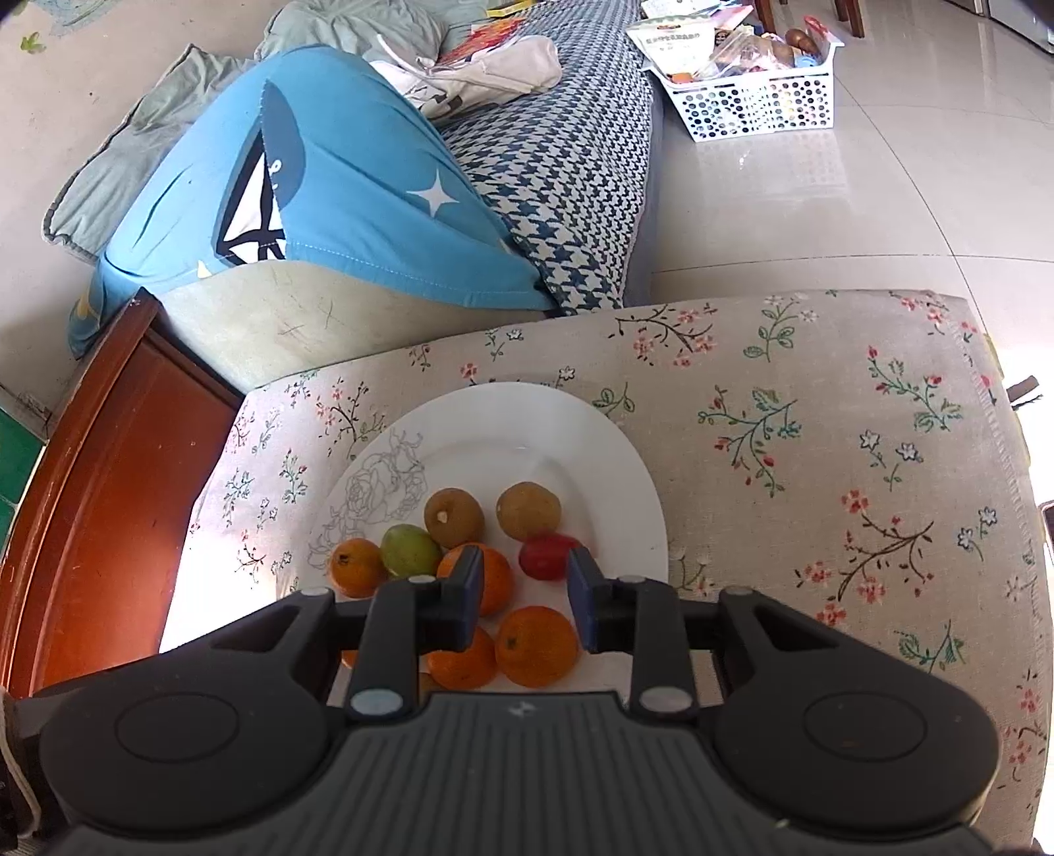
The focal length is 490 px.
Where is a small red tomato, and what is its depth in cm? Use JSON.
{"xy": [543, 557], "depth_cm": 19.1}
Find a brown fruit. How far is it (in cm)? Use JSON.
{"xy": [528, 509], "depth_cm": 19.9}
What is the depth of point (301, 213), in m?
0.239
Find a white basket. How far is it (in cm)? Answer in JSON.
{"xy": [759, 102], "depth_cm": 74.9}
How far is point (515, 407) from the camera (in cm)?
24.9
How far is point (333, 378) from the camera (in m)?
0.354
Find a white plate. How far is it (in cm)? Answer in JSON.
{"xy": [485, 438], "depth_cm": 25.5}
